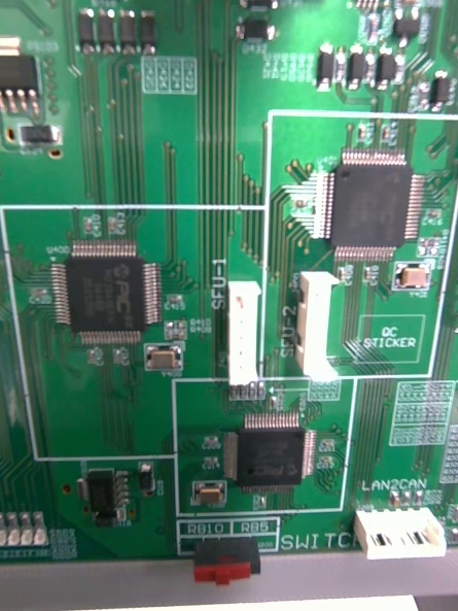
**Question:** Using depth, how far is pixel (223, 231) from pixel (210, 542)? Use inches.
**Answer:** 1.9 in.

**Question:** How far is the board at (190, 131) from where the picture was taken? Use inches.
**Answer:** 1.9 in.

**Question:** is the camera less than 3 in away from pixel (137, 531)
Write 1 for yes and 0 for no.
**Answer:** 1

